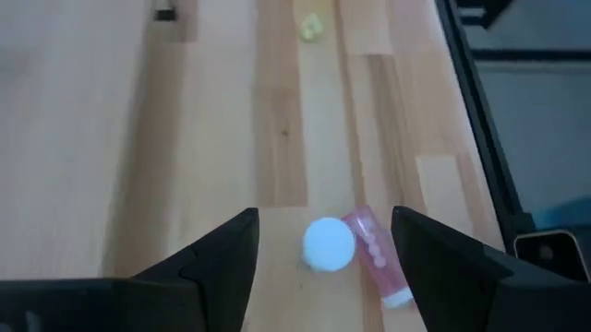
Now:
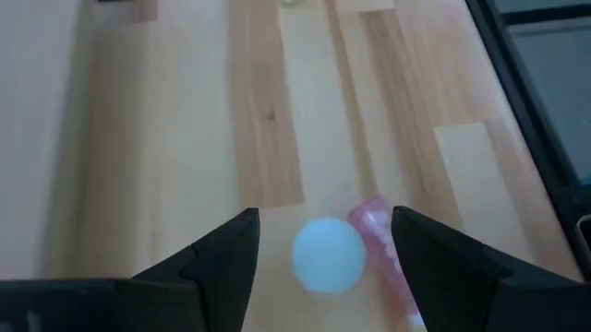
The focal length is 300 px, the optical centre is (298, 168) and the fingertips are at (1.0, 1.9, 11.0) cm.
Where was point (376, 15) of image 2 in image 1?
[378, 59]
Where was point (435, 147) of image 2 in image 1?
[415, 172]
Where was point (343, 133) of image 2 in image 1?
[343, 153]
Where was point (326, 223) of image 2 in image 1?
[329, 222]
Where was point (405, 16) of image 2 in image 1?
[401, 62]
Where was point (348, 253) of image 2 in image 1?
[344, 247]
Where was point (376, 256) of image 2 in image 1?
[361, 253]
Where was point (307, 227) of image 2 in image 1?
[315, 224]
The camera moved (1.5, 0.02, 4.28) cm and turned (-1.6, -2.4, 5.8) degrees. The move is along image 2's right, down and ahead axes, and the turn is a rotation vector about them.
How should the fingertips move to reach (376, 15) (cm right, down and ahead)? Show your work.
Match in image 1: (378, 59)
Lens distortion: small
With the camera's turn undone = (378, 59) rotated by (1.6, 2.4, -5.8) degrees = (380, 40)
Shift in y = 40 − 15 = 25 px
Pixels from centre = 40 − 168 = -128 px
Depth = (focal length × move down − pixels from centre × move ahead) ÷ shift = (300 × 0.02 − (-128) × 4.28) ÷ 25 = (6 − (-547.84)) ÷ 25 = 553.84 ÷ 25 = 22.2 cm
Right of the camera ≈ 5.8 cm
Down from the camera ≈ -11.5 cm
Offset = (right, down, depth) − fingertips = (5.8, -11.5, 22.2) − (1.0, 1.9, 11.0) = (4.8, -13.4, 11.2) cm
Between the fingers? no
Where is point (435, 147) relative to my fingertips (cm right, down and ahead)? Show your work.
Match in image 1: (415, 172)
Lens distortion: small
With the camera's turn undone = (415, 172) rotated by (1.6, 2.4, -5.8) degrees = (429, 151)
Shift in x = 429 − 435 = -6 px, too small to triangulate
Estimated depth ≈ 18.4 cm
Right of the camera = (x − centre x) × depth ÷ focal length = (435 − 298) × 18.4 ÷ 300 = 8.4 cm
Down from the camera = (y − centre y) × depth ÷ focal length = (147 − 168) × 18.4 ÷ 300 = -1.3 cm
Offset = (right, down, depth) − fingertips = (8.4, -1.3, 18.4) − (1.0, 1.9, 11.0) = (7.4, -3.2, 7.4) cm
Between the fingers? no
